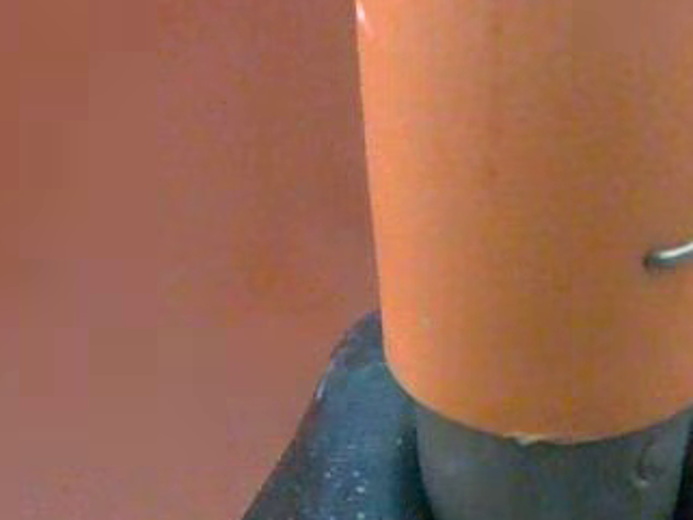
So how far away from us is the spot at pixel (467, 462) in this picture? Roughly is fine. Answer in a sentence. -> The spot at pixel (467, 462) sits about 6 cm away.
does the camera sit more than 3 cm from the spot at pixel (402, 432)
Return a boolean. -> True
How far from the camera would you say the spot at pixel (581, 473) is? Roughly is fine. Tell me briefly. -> Approximately 6 cm.
